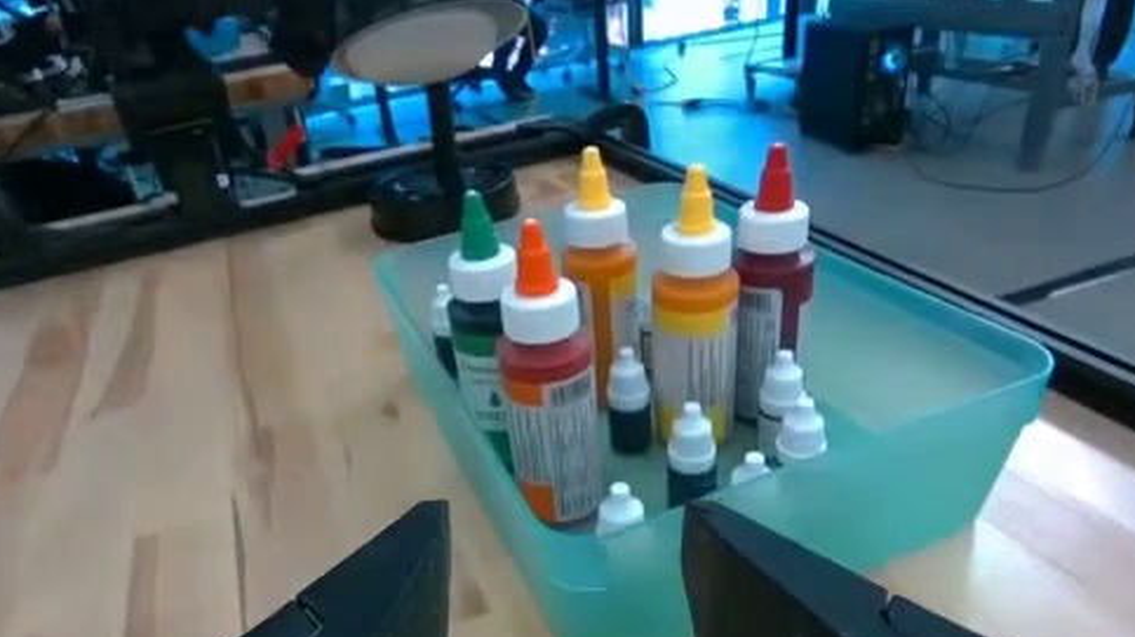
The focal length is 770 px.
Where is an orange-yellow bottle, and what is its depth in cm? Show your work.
Pixel: (696, 285)
Edges: (654, 303), (736, 303)
Size in pixels = 736 − 654 = 82 px
Actual size ≈ 3.2 cm
Distance = focal length × actual size ÷ size in pixels = 770 × 3.2 ÷ 82 = 30.0 cm
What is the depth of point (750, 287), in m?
0.31
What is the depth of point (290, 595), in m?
0.30
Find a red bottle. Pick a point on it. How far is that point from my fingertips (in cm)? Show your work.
Where the fingertips would meet: at (585, 545), depth ≈ 10.9 cm
Red bottle: at (776, 255), depth ≈ 30.6 cm
Ahead = object depth − fingertip depth = 30.6 − 10.9 = 19.7 cm
Right of the fingertips ≈ 9.6 cm
Down from the fingertips ≈ -8.2 cm
Total distance = √(ahead² + right² + down²) = √(19.7² + 9.6² + (-8.2)²) = 23.4 cm
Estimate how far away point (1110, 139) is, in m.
3.09
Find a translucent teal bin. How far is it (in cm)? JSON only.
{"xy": [927, 381], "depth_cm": 30.1}
